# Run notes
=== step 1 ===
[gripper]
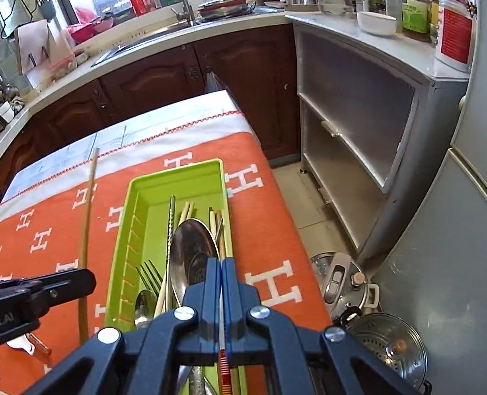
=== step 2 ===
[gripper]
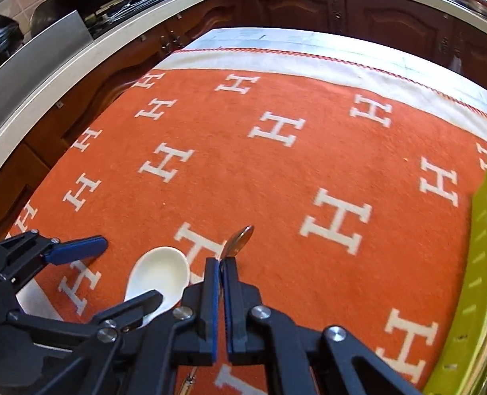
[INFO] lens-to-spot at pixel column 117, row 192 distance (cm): 22.8
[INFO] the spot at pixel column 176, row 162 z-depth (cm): 23.6
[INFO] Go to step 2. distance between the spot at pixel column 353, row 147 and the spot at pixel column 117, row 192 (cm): 23.9
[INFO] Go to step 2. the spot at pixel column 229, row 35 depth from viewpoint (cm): 43.0
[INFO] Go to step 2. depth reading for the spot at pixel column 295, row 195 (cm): 19.2
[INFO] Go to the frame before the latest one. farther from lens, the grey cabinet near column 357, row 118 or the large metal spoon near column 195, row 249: grey cabinet
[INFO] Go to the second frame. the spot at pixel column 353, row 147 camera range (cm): 21.0
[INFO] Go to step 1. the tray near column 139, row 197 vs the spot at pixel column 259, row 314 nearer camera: spot at pixel column 259, row 314
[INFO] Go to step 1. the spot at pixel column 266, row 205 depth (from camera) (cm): 28.2
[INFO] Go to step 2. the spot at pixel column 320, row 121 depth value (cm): 23.4
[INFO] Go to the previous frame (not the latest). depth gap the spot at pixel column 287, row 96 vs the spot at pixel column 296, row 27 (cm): 26.7
